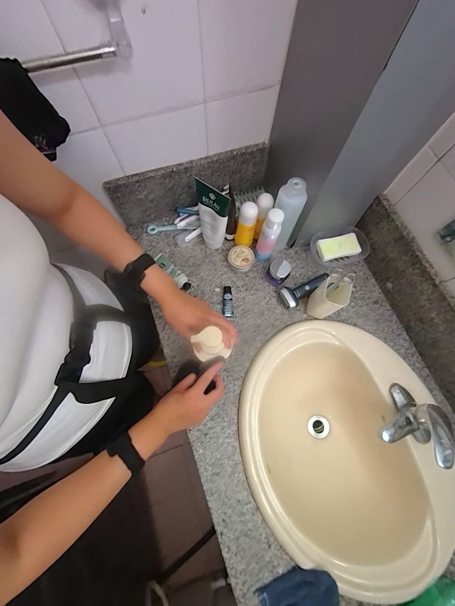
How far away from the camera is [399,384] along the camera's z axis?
0.562 meters

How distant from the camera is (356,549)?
0.484 m

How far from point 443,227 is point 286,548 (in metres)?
0.690

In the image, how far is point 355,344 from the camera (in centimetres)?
58.8

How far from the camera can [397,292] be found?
1.978 feet

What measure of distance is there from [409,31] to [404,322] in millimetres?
544

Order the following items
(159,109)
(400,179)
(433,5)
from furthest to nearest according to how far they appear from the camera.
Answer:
1. (400,179)
2. (159,109)
3. (433,5)

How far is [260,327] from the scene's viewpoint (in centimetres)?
61.1

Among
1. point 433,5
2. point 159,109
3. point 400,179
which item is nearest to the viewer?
point 433,5

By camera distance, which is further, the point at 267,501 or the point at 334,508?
the point at 334,508

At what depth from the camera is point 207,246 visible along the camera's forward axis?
0.671 m

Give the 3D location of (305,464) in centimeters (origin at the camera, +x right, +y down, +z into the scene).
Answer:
(20.5, 42.5, 63.7)

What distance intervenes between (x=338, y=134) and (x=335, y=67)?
6.36 inches

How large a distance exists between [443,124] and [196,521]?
1.597 meters

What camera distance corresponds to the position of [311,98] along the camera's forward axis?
458 mm

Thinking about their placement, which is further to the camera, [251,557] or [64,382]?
[251,557]

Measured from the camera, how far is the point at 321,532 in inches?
20.62

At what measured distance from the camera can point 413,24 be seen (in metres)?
0.308

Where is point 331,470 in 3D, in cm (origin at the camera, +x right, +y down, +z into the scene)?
(26.1, 42.1, 60.5)

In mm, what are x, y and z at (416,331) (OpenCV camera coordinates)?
(457, 68, 583)

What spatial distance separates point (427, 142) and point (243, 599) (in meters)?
0.917

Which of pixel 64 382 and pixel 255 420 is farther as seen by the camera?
pixel 255 420

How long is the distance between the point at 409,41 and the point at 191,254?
528 mm
